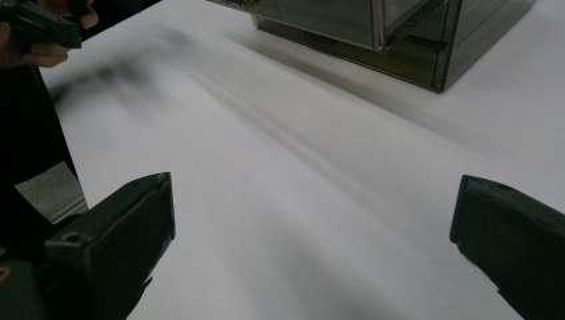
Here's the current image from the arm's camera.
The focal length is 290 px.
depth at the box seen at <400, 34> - 14.6 cm
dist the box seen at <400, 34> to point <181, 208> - 17.7 cm
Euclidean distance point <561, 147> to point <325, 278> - 15.1 cm
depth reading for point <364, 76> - 24.4 cm
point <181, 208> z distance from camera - 20.9 cm
